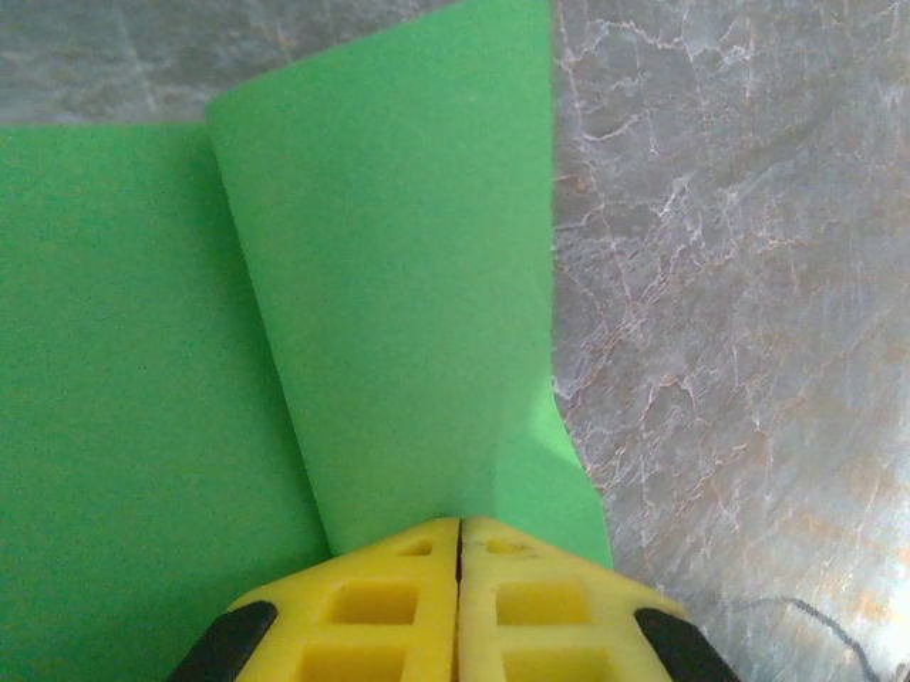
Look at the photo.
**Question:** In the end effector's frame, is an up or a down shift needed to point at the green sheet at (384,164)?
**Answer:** up

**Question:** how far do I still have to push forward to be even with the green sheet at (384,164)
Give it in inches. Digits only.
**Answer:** 0.4

